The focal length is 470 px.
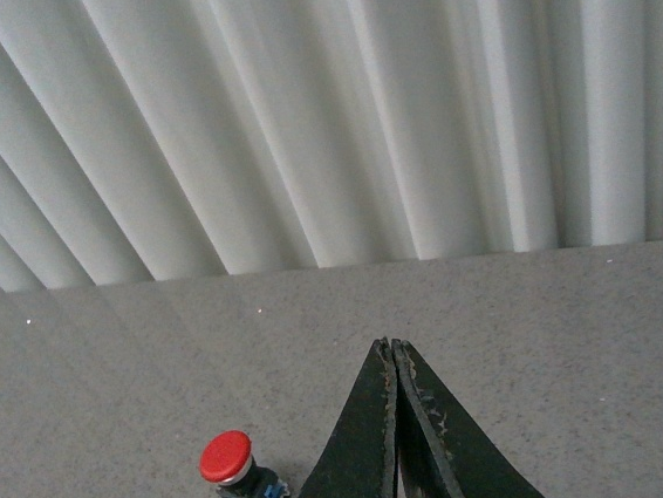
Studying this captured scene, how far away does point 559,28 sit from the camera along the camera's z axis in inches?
16.40

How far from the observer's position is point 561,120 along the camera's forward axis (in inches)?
18.26

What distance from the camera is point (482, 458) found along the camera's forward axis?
0.215 ft

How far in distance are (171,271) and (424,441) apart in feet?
2.301

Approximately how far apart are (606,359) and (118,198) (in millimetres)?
612

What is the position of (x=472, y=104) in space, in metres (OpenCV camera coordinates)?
(0.152, -0.155, 0.498)

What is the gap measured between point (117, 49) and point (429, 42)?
339mm

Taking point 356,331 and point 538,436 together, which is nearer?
point 538,436

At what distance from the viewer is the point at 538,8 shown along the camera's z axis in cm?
41.4

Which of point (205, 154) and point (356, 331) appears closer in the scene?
point (356, 331)

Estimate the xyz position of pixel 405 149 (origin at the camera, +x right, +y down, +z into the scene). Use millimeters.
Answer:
(81, -108, 505)

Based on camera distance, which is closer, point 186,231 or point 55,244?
point 186,231

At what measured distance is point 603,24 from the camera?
0.387 m

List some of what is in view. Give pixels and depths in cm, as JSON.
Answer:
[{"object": "red button", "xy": [229, 466], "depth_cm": 31.6}]

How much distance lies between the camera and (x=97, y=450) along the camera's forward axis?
0.482 metres

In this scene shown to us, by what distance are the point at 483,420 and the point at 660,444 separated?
0.385ft

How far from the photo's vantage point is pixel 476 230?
575mm

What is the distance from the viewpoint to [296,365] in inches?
19.37
